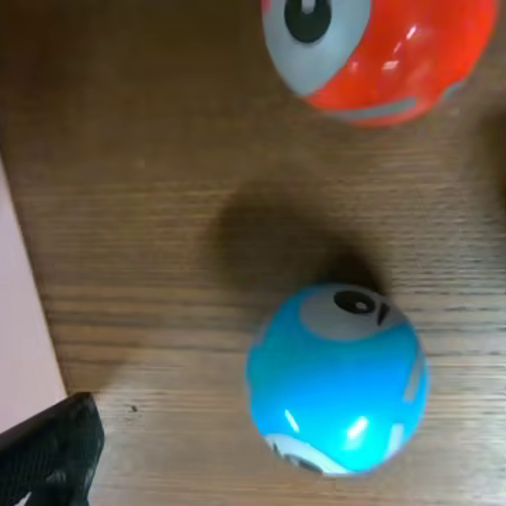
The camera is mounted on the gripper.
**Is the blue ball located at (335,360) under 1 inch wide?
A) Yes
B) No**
B)

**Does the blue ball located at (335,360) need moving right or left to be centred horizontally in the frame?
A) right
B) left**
B)

